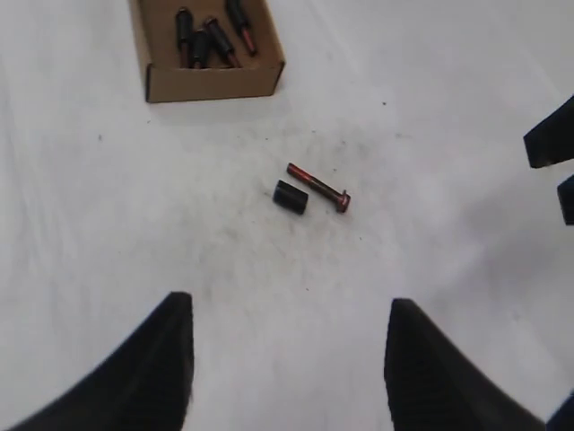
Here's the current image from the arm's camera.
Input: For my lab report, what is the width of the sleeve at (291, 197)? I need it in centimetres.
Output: around 2.0 cm
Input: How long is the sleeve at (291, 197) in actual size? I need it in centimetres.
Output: around 2.8 cm
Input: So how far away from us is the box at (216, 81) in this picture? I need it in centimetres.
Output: around 38.5 cm
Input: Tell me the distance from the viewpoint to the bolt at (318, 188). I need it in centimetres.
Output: around 37.9 cm
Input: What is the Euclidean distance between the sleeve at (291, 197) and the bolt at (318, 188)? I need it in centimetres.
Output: around 3.3 cm
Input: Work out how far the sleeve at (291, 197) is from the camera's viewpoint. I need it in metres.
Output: around 0.357 m
